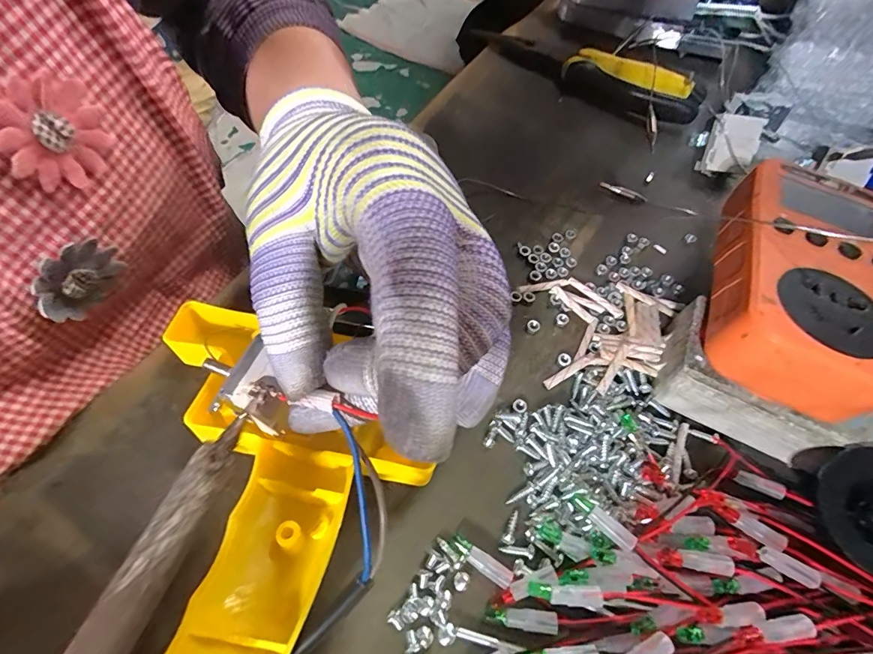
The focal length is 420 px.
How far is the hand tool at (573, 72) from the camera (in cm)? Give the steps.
Edge pixels: (471, 38), (704, 97)
Physical span across the line of sight ≈ 19.7 cm
Apparent span = √((704 − 471)² + (97 − 38)²) = 240 px
Distance from the camera = focal length × physical span / apparent span = 420 × 19.7 / 240 = 34.5 cm
